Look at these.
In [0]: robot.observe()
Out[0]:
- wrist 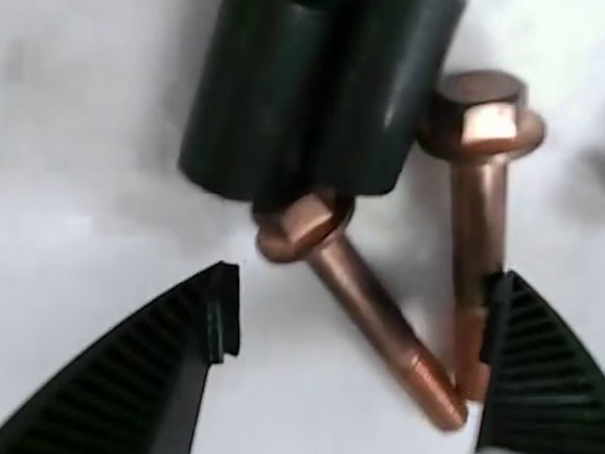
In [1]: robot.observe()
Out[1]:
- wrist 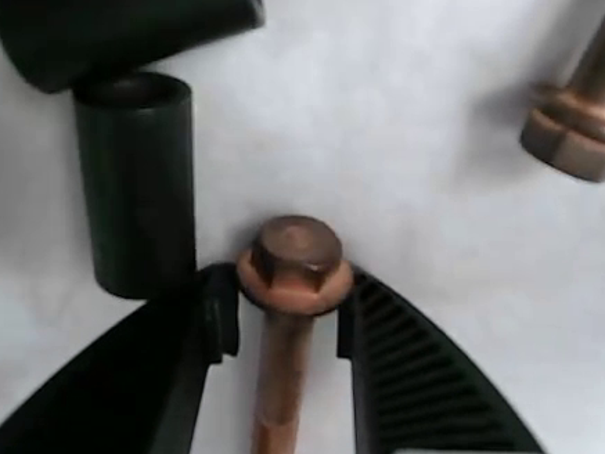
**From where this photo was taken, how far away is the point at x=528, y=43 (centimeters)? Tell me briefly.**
Estimated at 11.2 cm.

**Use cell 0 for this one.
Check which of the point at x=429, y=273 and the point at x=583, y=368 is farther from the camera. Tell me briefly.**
That's the point at x=429, y=273.

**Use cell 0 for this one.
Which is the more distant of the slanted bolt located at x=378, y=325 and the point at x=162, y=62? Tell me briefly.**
It's the slanted bolt located at x=378, y=325.

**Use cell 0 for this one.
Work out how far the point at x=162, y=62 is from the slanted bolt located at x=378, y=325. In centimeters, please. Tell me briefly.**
7.1 cm

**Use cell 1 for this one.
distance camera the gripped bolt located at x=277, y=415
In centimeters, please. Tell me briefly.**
I'd estimate 14.2 cm.

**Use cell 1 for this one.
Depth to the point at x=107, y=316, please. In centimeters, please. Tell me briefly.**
The depth is 13.7 cm.

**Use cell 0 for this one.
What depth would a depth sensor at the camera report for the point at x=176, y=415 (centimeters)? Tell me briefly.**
Roughly 9.8 cm.

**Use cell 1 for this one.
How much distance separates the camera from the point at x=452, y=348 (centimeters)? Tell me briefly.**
About 10.8 cm.

